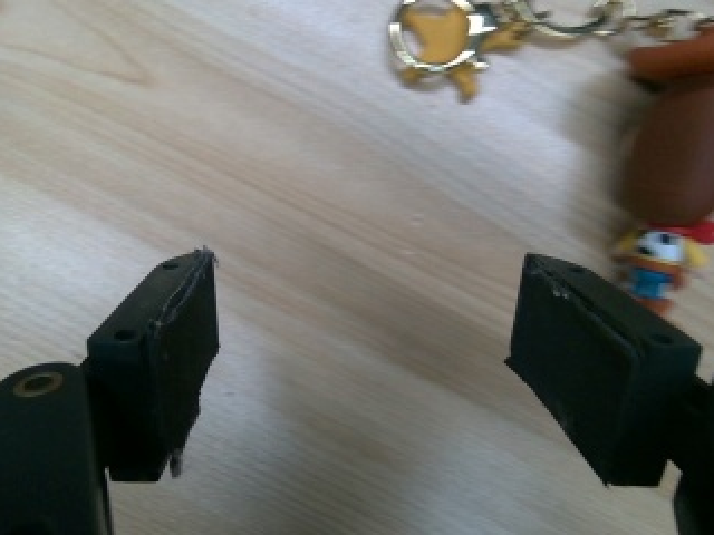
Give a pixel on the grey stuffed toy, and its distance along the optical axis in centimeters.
Not visible
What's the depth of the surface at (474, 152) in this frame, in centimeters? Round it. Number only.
14
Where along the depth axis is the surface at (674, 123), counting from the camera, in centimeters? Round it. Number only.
11
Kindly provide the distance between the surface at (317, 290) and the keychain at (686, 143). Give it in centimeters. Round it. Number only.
9
